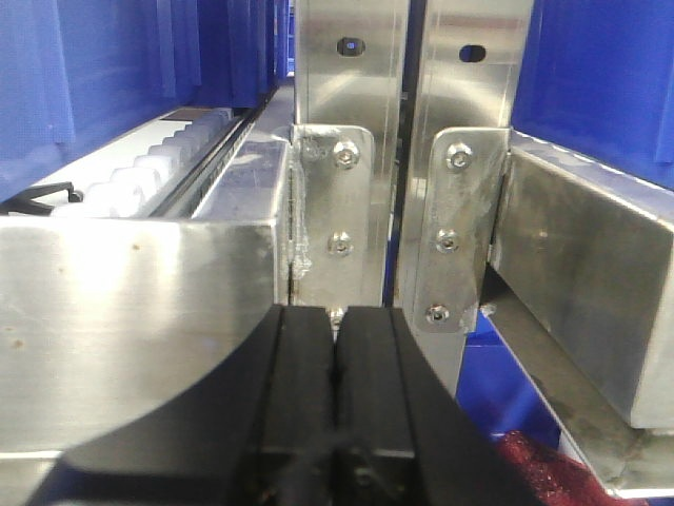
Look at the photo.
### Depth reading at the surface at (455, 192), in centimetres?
26.1

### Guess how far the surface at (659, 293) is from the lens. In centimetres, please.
16.9

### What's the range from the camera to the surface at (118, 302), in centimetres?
14.5

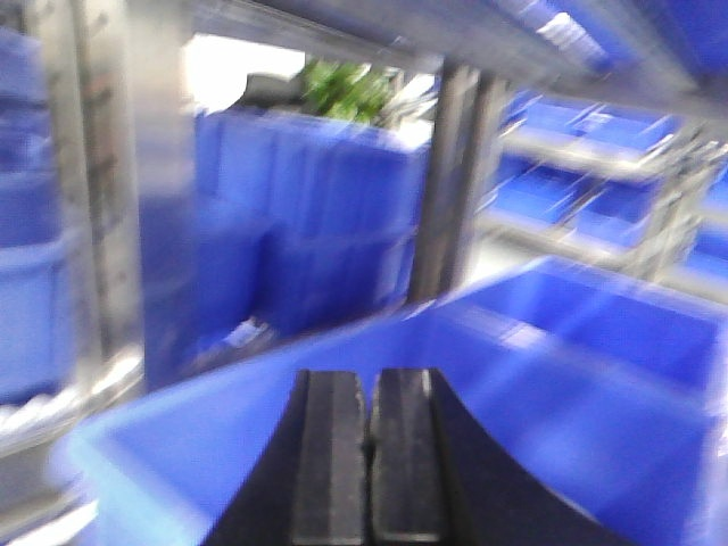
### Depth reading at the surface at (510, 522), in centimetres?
6.6

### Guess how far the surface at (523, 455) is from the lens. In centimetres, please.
66.3

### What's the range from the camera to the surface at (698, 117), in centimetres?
83.8

